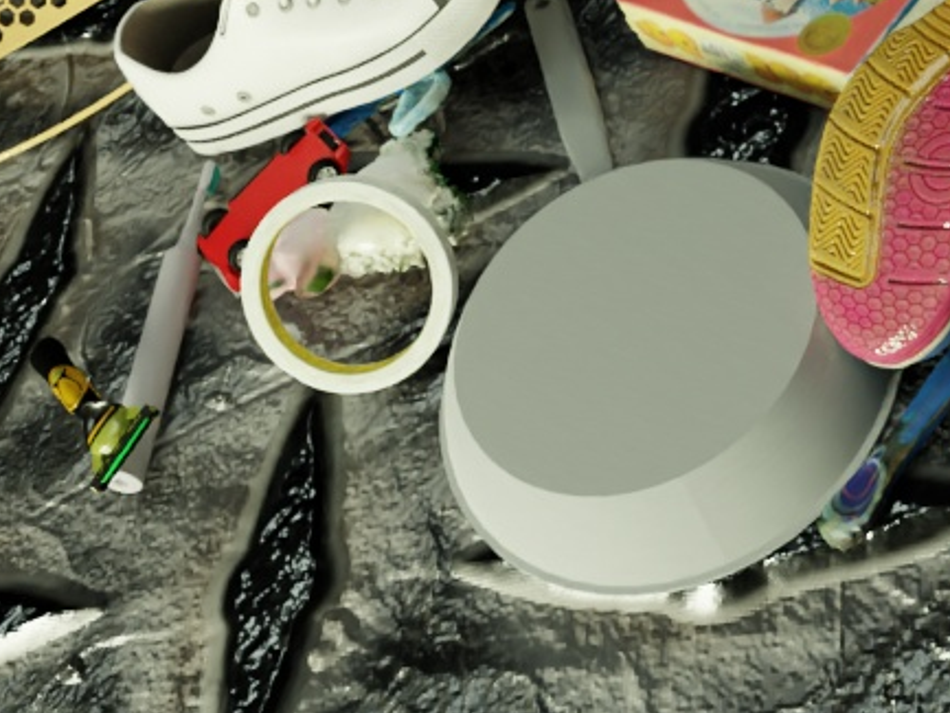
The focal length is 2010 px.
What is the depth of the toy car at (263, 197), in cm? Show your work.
Opposite edges: (336, 134), (215, 268)
Real size ≈ 8.8 cm
Size in the image = √((336 − 215)² + (268 − 134)²) = 181 px
Distance from the camera = focal length × real size ÷ size in the image = 2010 × 8.8 ÷ 181 = 97.7 cm
